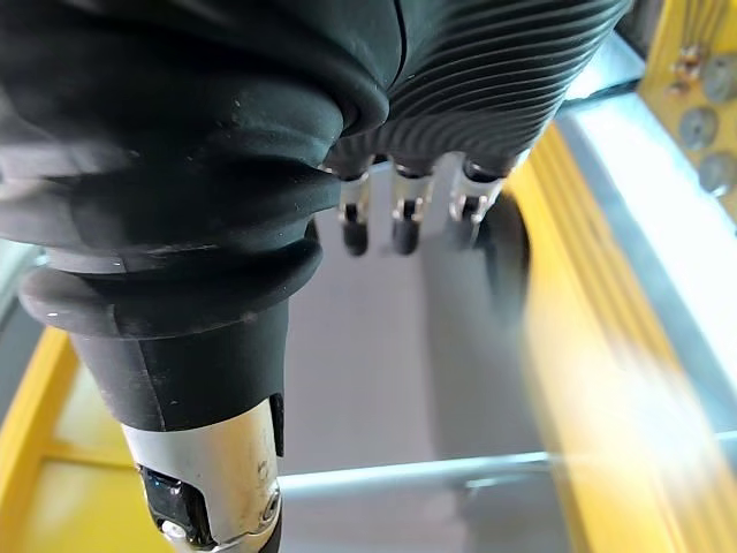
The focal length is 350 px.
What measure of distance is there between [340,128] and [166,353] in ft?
0.174

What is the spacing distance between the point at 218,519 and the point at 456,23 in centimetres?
12.0

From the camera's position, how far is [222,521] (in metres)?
0.080

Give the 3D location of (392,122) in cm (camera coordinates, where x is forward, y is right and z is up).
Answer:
(9.8, 1.0, 4.8)

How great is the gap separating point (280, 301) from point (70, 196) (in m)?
0.035

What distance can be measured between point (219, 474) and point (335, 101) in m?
0.081

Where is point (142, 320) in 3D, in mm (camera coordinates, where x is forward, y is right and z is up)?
(56, -35, -5)

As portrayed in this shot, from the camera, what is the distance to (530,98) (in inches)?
3.67

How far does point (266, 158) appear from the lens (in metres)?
0.058

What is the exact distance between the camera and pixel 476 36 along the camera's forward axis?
7.5cm

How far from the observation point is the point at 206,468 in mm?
76

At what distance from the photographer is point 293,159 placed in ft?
0.204

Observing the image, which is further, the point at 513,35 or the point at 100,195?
the point at 513,35

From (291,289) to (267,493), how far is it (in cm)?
5.7

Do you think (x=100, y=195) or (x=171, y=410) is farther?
(x=171, y=410)

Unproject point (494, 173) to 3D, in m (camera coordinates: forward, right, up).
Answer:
(0.132, 0.052, 0.045)

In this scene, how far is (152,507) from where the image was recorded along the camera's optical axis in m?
0.080

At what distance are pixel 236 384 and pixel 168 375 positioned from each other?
0.042ft

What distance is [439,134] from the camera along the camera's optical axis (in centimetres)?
10.6

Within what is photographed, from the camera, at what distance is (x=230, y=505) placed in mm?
80

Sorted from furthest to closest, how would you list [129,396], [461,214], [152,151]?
[461,214], [129,396], [152,151]

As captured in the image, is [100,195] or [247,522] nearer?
[100,195]

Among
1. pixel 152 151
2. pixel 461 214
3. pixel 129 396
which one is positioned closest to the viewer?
pixel 152 151
